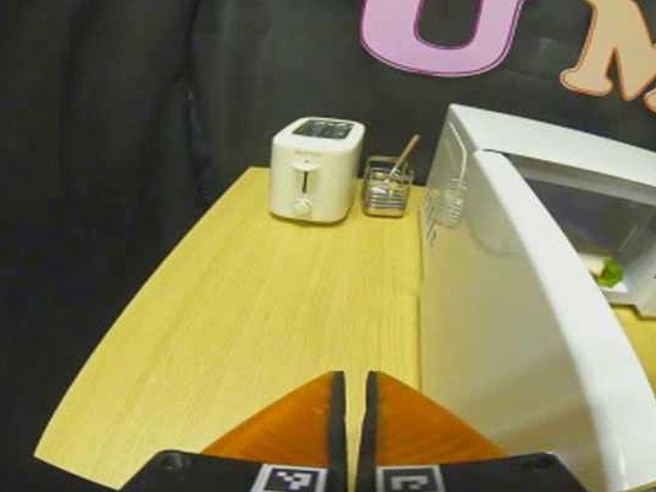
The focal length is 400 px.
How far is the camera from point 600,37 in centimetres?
52.6

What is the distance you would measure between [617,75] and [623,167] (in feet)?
1.389

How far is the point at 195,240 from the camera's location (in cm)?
59.4

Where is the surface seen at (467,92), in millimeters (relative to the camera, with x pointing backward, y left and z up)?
(-673, -265, 337)

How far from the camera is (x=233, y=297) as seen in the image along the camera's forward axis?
491 millimetres

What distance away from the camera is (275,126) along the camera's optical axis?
30.84 inches

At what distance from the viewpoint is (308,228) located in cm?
66.1

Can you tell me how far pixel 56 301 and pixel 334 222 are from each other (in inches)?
19.48

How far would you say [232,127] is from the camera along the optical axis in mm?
790

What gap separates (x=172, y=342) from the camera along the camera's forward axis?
0.409 metres

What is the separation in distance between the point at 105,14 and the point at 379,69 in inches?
20.30

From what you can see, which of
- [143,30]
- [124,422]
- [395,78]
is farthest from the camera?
[395,78]

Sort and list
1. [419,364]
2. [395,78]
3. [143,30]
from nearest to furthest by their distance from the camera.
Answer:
[419,364] < [143,30] < [395,78]

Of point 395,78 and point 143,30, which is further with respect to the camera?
point 395,78

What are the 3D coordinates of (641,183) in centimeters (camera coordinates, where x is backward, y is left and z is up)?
(-31.5, -33.1, 7.3)

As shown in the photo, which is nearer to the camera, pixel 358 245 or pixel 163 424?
pixel 163 424

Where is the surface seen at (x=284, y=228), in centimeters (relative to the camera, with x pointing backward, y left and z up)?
(-65.4, 7.2, 3.3)

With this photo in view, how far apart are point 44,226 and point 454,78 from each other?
76.2cm

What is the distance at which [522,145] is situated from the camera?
37.0 cm

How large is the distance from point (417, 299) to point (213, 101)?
611 millimetres

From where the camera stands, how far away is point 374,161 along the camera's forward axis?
75.4 centimetres

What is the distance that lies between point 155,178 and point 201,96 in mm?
219

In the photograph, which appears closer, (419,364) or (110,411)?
(110,411)
